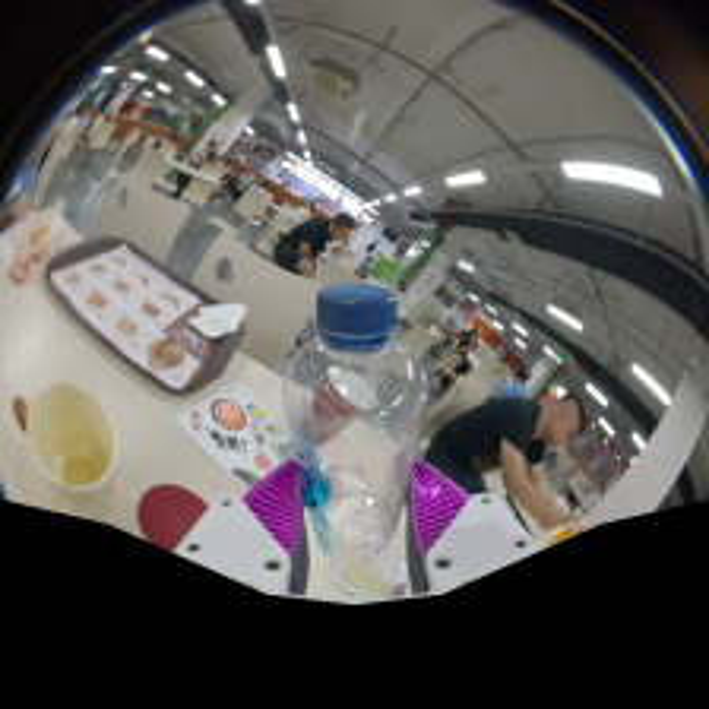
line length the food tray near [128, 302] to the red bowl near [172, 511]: 13.8 inches
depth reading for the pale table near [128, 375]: 10.6 inches
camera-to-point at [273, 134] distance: 210.2 inches
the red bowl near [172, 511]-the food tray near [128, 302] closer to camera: The red bowl
